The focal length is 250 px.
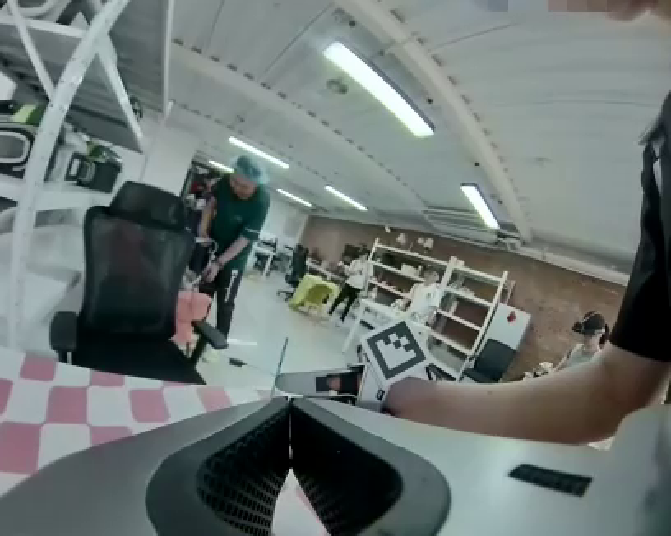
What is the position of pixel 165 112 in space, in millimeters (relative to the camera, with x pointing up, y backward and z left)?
(1360, -1599, 1383)

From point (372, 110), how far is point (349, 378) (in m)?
2.996

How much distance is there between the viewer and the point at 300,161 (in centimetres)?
464.2

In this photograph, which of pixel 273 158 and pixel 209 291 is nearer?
pixel 209 291

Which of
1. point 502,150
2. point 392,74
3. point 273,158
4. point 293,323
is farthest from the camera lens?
point 273,158

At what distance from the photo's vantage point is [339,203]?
509.7cm

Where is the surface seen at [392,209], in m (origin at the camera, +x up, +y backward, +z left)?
(1.156, -4.948, -1.143)

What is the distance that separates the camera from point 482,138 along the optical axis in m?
2.179

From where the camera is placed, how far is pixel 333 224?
5206 mm

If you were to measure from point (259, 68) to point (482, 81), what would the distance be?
2239 mm

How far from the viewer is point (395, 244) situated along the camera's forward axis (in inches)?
193.97

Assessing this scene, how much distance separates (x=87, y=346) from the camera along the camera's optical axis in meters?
0.647

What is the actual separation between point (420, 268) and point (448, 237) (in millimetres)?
785

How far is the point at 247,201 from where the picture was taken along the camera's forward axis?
1506 mm

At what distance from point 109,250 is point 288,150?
422.3 cm

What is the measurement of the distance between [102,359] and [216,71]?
318.8 cm

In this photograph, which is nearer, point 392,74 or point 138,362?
point 138,362

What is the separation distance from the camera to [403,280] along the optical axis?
4787 millimetres

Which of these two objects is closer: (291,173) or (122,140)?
(122,140)

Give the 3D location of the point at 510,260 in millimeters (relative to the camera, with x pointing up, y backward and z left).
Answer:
(127, -3758, -2842)

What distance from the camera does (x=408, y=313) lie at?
3133mm

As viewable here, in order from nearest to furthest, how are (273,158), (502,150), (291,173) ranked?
(502,150)
(273,158)
(291,173)

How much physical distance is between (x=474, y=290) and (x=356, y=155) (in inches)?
110.54
